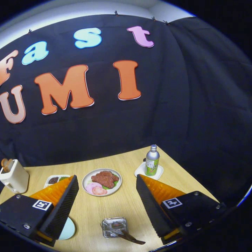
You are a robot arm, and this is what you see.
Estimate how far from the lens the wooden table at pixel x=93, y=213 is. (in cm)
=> 31.0 centimeters.
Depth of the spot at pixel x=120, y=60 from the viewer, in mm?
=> 670 millimeters.
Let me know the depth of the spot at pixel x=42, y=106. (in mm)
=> 603 millimeters.
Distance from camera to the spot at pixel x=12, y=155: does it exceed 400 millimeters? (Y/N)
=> Y.
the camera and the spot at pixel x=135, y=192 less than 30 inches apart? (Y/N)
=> Y.
